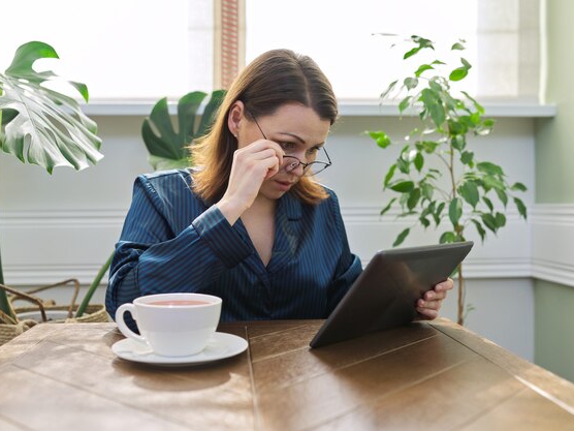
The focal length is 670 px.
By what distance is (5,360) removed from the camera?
2.56 feet

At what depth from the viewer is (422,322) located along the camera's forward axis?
1074 mm

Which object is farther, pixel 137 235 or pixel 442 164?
pixel 442 164

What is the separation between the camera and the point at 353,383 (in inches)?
27.3

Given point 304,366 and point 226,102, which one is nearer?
point 304,366

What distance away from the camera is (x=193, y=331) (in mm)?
755

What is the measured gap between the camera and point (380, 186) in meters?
2.29

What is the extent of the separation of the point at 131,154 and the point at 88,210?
0.23 m

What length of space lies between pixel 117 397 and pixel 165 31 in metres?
1.81

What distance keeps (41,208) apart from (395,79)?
49.5 inches

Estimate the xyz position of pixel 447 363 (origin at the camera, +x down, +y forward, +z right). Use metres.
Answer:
(0.17, 0.79, 0.19)

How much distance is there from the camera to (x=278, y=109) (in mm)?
1345

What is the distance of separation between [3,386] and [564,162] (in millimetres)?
1890

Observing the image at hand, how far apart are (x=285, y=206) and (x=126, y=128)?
102 centimetres

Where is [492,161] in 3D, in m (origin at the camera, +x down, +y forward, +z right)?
(-0.19, 2.33, 0.71)

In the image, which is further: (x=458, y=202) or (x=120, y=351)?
(x=458, y=202)

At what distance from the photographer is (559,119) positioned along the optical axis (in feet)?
7.14

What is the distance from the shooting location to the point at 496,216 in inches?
79.9

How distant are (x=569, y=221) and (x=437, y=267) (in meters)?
1.25

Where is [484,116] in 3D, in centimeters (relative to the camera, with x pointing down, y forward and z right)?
(-33, 225, 66)

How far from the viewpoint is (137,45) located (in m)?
2.24

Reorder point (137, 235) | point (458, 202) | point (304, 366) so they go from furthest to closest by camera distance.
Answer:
point (458, 202)
point (137, 235)
point (304, 366)

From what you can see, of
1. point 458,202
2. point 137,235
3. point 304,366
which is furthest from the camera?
point 458,202
